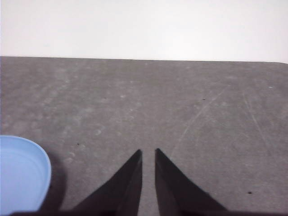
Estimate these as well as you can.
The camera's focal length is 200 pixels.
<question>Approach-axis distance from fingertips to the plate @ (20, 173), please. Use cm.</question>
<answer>11.5 cm</answer>
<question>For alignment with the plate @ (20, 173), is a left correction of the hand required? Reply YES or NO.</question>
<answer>YES</answer>
